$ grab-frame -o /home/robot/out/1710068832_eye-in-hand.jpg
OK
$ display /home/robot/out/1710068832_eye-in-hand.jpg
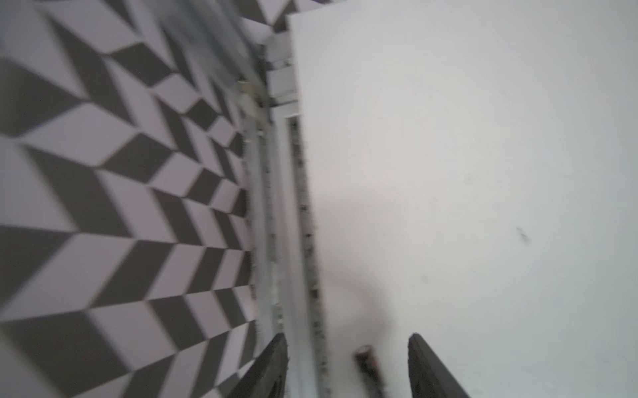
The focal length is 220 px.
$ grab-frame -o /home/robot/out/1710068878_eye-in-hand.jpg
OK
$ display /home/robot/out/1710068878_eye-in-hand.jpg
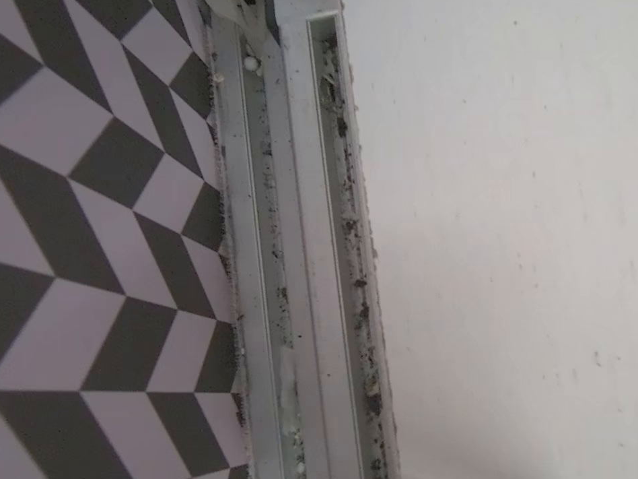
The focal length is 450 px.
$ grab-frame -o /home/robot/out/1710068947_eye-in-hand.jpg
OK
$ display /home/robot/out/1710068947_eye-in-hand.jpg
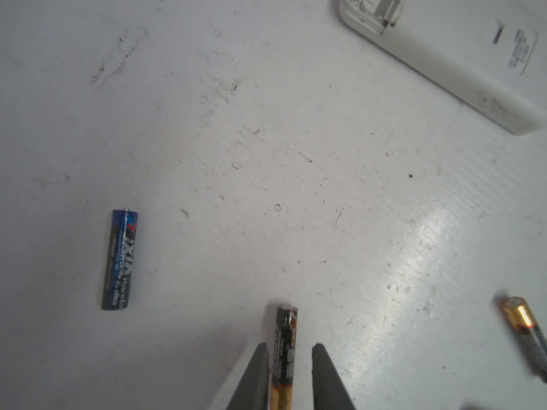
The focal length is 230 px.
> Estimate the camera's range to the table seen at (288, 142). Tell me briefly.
Close to 12.9 cm.
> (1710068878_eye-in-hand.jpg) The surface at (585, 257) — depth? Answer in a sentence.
I'd estimate 10.6 cm.
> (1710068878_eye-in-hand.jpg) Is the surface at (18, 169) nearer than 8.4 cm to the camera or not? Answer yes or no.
no
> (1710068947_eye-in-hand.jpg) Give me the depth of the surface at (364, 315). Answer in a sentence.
It's roughly 11.4 cm from the lens.
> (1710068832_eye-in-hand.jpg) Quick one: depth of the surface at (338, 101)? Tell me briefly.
Around 14.6 cm.
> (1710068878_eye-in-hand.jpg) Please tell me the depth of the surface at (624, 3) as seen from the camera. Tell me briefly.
About 12.2 cm.
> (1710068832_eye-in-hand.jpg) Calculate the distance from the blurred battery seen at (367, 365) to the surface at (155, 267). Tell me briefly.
roughly 11.7 cm
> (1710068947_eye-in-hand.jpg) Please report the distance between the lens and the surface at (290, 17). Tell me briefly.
Roughly 14.2 cm.
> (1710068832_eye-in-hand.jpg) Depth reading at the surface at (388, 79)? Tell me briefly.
Maybe 14.3 cm.
